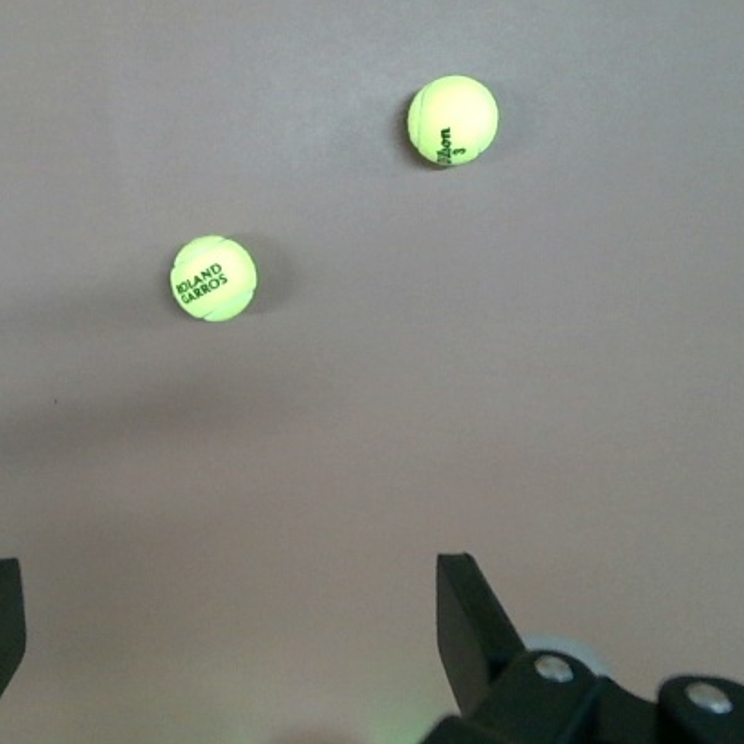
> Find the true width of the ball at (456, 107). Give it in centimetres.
Roughly 6.6 cm.
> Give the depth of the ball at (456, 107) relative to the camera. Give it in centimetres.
Close to 52.1 cm.
